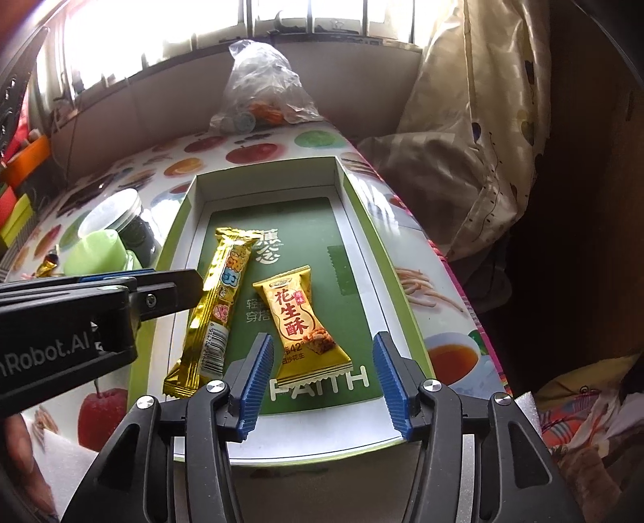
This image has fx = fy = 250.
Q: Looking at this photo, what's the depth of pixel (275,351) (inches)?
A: Roughly 5.5 in
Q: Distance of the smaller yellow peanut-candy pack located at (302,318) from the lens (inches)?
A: Roughly 5.1 in
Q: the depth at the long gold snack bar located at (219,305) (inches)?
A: Roughly 5.5 in
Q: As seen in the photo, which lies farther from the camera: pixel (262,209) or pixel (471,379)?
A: Pixel (262,209)
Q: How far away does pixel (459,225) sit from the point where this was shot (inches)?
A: Roughly 17.9 in
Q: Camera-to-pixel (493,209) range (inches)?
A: Roughly 16.1 in
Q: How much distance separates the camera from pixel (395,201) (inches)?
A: Roughly 9.5 in
